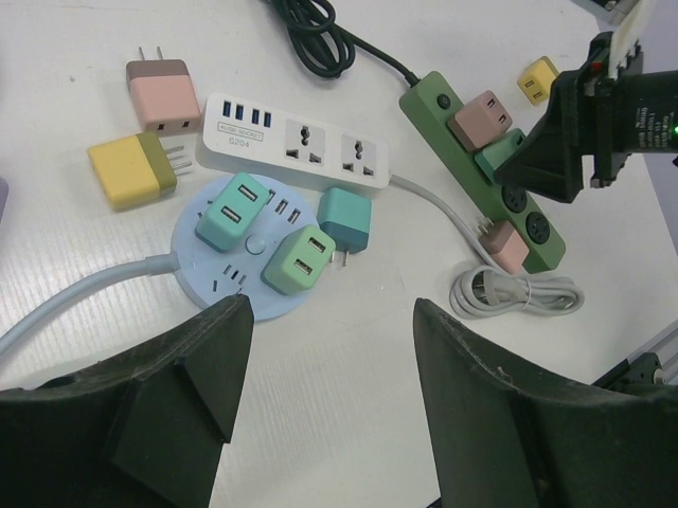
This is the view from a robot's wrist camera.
[request] Which has less clearance from the photo's top edge, the round blue socket hub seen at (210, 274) or the white power strip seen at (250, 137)?
(1) the white power strip
(2) the round blue socket hub
[reply] (1) the white power strip
[request] Of left or right, which half of the picture contains the teal plug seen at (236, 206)?
(1) right
(2) left
[reply] (2) left
[request] Suppose another picture is butted against this photo's left edge. Is the teal plug nearer that shared border than the opposite edge?
(1) no
(2) yes
[reply] (2) yes
[request] From the camera's view, to sweep the round blue socket hub away from the gripper, do you sweep to the right?
(1) no
(2) yes
[reply] (1) no
